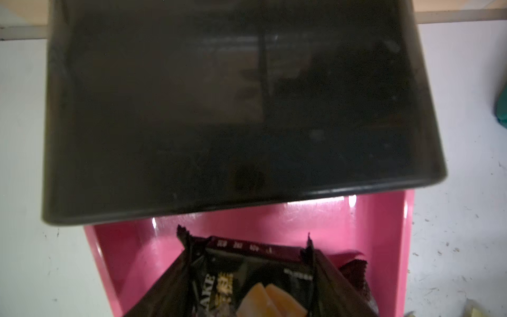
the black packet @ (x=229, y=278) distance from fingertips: 0.02 m
